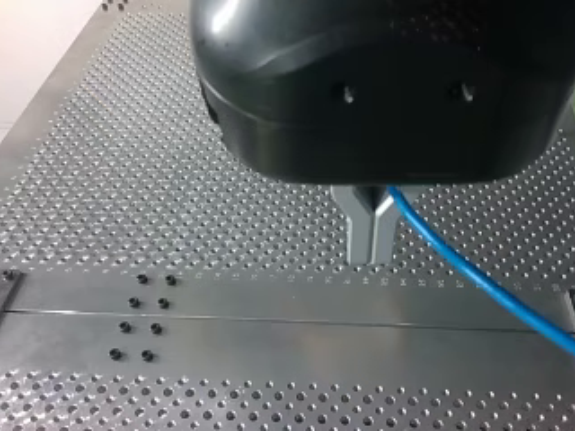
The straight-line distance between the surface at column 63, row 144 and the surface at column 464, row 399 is 0.600m.
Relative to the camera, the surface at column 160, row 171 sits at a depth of 0.717m.
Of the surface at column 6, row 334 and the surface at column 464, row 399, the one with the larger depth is the surface at column 6, row 334.
